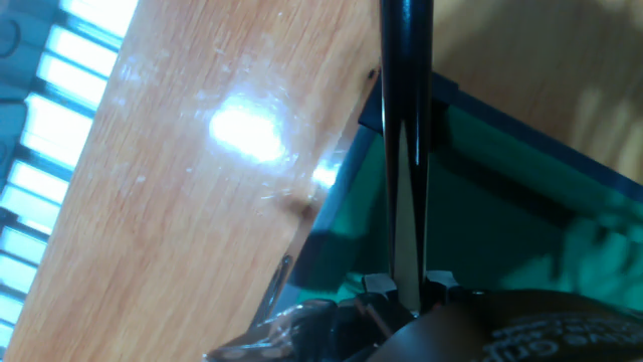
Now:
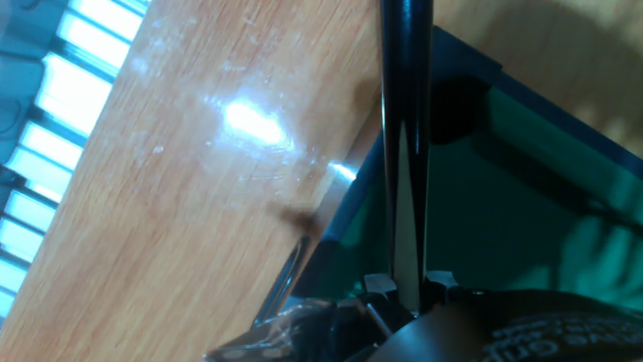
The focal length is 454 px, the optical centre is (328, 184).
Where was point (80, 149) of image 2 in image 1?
[66, 183]
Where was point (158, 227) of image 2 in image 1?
[146, 254]
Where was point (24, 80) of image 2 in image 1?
[8, 122]
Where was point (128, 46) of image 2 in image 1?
[105, 82]
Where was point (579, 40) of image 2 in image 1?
[544, 47]
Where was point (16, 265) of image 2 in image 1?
[14, 298]
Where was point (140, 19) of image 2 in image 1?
[115, 55]
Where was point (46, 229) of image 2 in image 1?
[39, 262]
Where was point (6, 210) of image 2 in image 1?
[1, 246]
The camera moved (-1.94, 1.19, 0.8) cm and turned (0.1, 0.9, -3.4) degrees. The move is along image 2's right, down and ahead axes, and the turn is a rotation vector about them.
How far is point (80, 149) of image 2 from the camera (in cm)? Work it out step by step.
Same point in image 1: (66, 183)
Lens distortion: small
With the camera's turn undone = (66, 183) rotated by (-0.1, -0.9, 3.4) degrees = (57, 168)
Parallax in x = 57 - 80 = -23 px
Pixels from centre = 57 - 328 = -271 px
Depth = (focal length * move right - pixels from centre * move ahead) / parallax = (454 * (-1.94) - (-271) * 0.8) / (-23) = (-880.76 - (-216.8)) / (-23) = -663.96 / (-23) = 28.9 cm
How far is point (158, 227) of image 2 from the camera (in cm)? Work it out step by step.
Same point in image 1: (146, 254)
Lens distortion: small
With the camera's turn undone = (146, 254) rotated by (-0.1, -0.9, 3.4) degrees = (134, 244)
Parallax in x = 134 - 158 = -24 px
Pixels from centre = 134 - 328 = -194 px
Depth = (focal length * move right - pixels from centre * move ahead) / parallax = (454 * (-1.94) - (-194) * 0.8) / (-24) = (-880.76 - (-155.2)) / (-24) = -725.56 / (-24) = 30.2 cm
